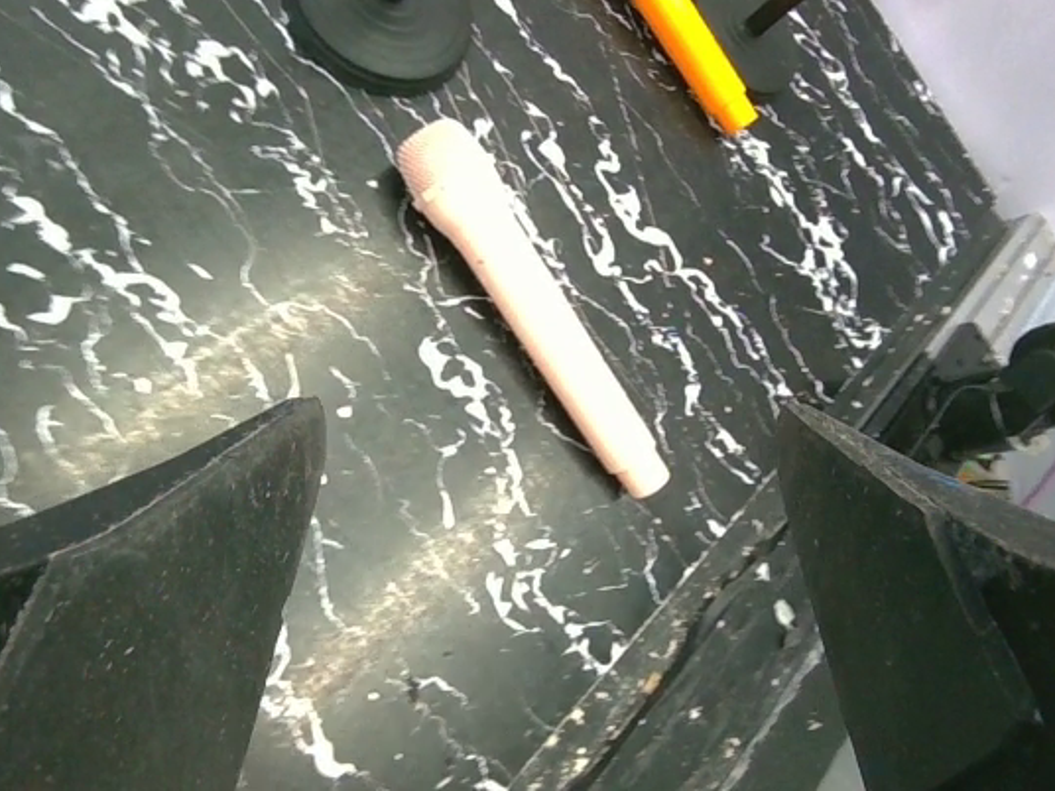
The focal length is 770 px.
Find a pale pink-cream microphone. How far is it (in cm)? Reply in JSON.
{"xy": [451, 180], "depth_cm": 39.9}
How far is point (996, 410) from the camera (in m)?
0.539
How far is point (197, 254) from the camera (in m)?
0.366
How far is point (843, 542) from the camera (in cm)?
11.6
